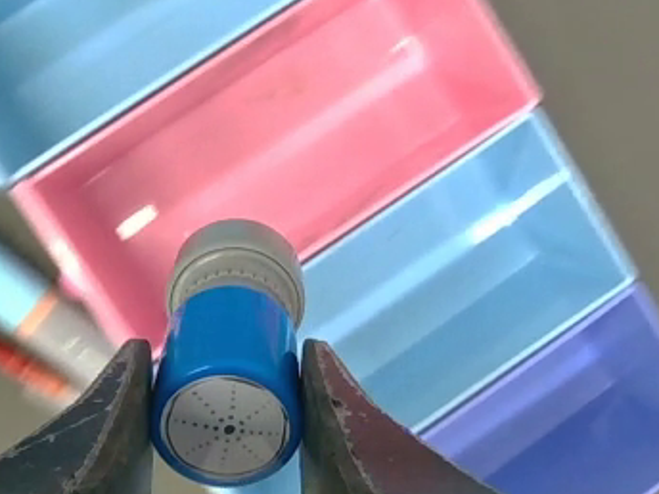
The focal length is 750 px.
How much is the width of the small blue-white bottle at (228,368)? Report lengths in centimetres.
roughly 2.4 cm
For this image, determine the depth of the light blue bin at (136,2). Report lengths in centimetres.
Looks like 31.3 cm.
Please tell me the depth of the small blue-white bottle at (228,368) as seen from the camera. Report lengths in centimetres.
Maybe 12.6 cm.
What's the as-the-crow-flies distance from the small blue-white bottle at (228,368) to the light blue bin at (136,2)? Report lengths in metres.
Best guess: 0.230 m.
